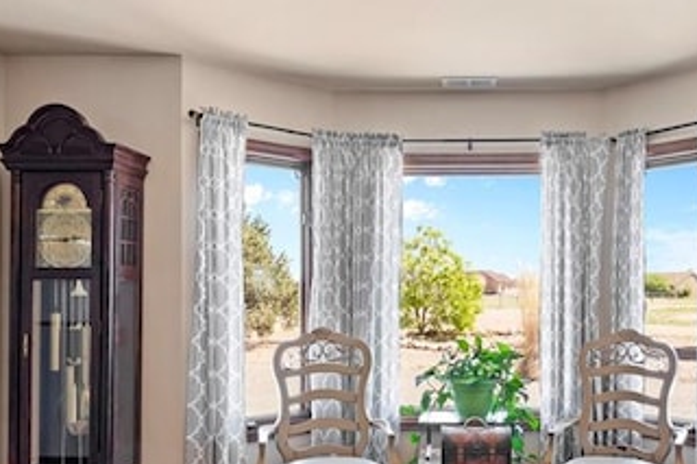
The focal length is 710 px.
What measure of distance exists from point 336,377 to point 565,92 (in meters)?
2.20

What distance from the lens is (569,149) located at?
411 centimetres

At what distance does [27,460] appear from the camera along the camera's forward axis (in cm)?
365

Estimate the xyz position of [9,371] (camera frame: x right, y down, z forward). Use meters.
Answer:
(-1.58, 0.68, 3.73)

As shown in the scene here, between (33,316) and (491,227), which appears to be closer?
(33,316)

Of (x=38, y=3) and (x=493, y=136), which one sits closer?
(x=38, y=3)

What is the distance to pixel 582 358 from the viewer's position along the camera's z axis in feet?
12.0

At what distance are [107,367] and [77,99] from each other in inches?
57.3

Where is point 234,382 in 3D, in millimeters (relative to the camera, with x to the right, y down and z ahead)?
(-603, 833, 4029)

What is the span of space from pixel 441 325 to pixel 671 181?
1666mm

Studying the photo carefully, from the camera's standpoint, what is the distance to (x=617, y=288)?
395cm

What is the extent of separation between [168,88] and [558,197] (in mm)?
2221

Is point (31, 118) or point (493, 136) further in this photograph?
point (493, 136)

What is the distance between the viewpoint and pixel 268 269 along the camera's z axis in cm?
442

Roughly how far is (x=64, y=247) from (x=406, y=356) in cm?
199

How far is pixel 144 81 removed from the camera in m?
4.09

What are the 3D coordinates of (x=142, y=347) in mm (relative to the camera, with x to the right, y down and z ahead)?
(-1057, 624, 3998)

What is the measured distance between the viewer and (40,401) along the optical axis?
12.1 ft

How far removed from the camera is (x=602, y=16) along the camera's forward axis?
3.11 m

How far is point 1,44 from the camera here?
4056mm

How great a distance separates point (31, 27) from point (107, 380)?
1690 millimetres
